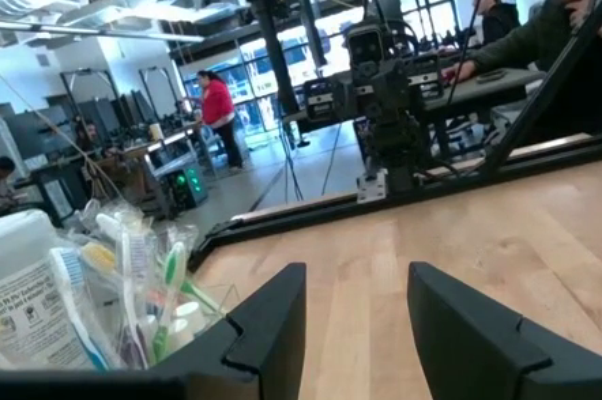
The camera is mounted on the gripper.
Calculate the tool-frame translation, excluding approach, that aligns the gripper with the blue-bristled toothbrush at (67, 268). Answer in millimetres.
183 mm left, 94 mm down

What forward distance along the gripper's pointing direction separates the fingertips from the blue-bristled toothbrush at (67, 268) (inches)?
Roughly 6.8 in

